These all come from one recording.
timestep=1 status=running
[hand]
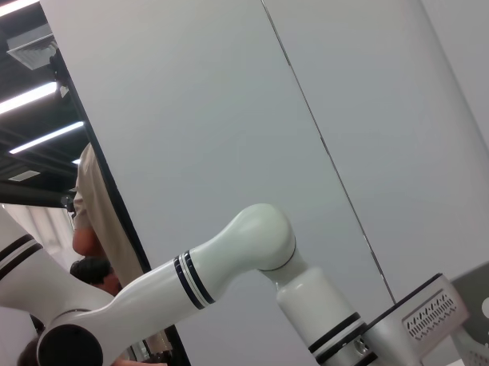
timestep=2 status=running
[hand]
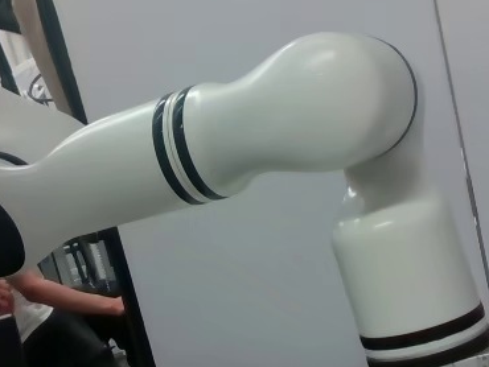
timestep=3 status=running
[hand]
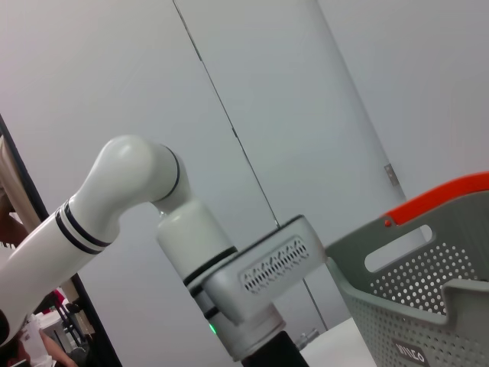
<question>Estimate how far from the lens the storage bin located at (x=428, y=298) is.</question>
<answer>about 63.5 centimeters</answer>
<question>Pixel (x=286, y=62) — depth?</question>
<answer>about 95.9 centimeters</answer>
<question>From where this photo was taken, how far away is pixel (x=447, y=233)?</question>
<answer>about 64.2 centimeters</answer>
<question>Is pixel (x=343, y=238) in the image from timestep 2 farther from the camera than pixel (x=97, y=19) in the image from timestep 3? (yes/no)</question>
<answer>no</answer>
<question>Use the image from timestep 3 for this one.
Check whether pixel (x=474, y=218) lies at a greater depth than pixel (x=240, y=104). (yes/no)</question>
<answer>no</answer>
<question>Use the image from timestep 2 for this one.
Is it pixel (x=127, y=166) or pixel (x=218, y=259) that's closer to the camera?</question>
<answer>pixel (x=127, y=166)</answer>
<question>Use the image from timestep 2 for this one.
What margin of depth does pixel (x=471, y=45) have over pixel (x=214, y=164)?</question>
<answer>about 48.5 centimeters</answer>
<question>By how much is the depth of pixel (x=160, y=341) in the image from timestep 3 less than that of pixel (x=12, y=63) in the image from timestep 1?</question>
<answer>239.9 centimeters</answer>
